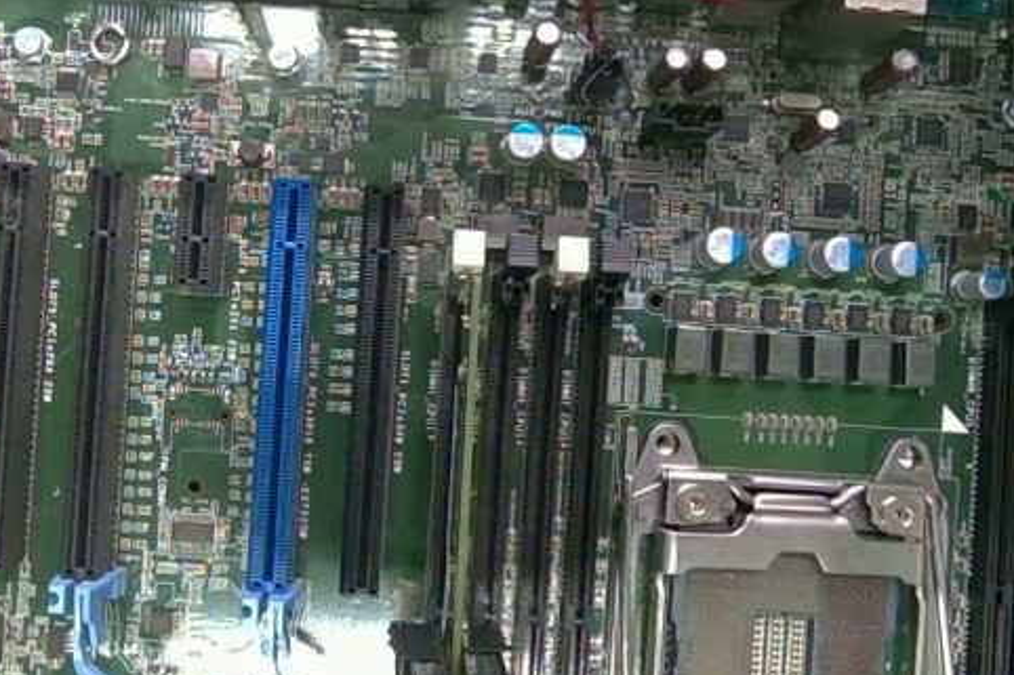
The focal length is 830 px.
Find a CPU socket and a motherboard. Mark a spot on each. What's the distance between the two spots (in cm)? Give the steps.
CPU socket: at (789, 629), depth ≈ 18.5 cm
Motherboard: at (224, 83), depth ≈ 19.0 cm
Difference in the image plane ≈ 17.9 cm
Depth difference = 19.0 - 18.5 = 0.5 cm
Distance = sqrt(difference in the image plane^2 + depth difference^2) = sqrt(17.9^2 + 0.5^2) = 17.9 cm
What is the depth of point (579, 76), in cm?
18.5
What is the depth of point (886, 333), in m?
0.189
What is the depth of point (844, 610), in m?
0.185
